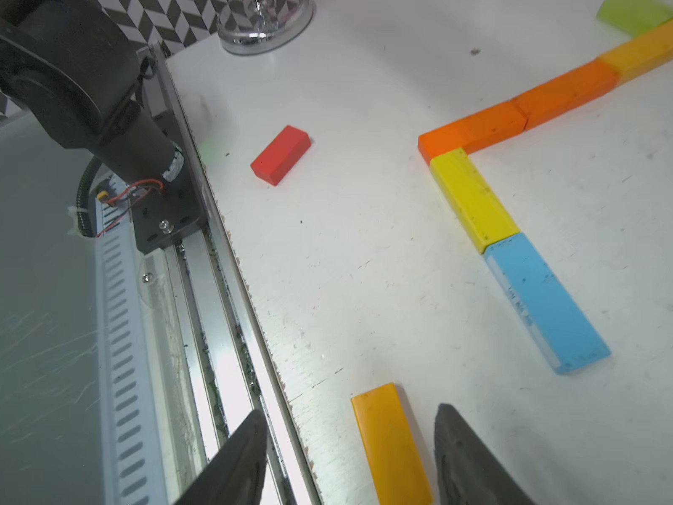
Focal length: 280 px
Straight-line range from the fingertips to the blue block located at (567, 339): 0.153 m.
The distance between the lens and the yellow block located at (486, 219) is 0.213 m.
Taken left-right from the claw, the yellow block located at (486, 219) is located 0.112 m to the right.
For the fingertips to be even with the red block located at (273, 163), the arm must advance 0.229 m.
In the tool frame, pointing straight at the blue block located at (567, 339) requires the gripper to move down.
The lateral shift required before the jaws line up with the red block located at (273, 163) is 0.062 m to the left.
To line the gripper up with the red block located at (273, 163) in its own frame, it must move 0.043 m up.
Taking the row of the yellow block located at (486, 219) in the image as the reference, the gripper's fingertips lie below it.
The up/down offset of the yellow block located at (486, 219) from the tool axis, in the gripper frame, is 0.019 m up.
